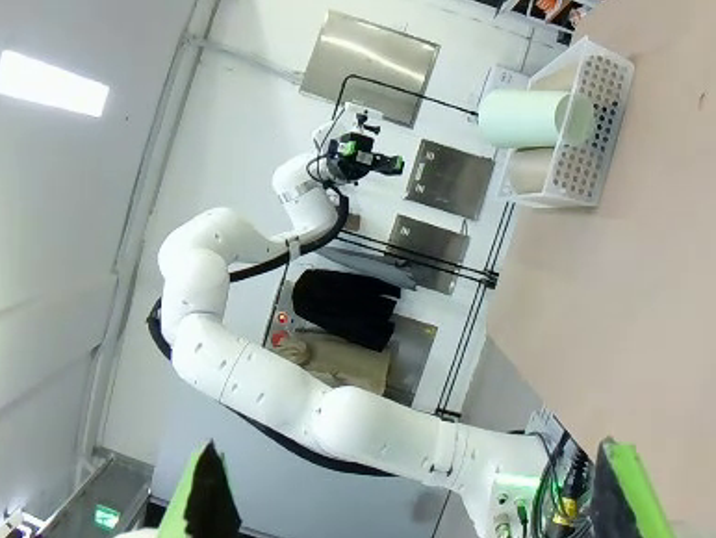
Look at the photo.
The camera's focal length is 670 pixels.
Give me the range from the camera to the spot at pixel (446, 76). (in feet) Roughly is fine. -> 14
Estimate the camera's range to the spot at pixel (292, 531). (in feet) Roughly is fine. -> 13
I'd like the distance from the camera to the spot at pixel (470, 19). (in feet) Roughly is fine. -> 14
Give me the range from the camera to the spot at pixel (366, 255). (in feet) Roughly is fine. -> 14
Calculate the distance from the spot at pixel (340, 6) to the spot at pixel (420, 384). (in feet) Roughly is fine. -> 8
